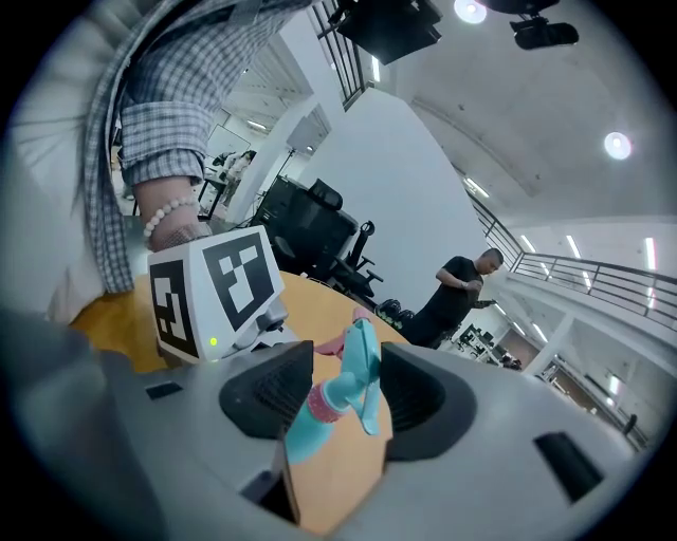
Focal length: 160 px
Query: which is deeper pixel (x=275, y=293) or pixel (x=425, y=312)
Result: Pixel (x=425, y=312).
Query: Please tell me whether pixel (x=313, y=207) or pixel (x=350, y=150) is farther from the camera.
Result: Pixel (x=350, y=150).
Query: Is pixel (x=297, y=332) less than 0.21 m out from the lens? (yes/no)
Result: No.
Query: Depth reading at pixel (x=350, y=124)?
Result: 2.29 m.
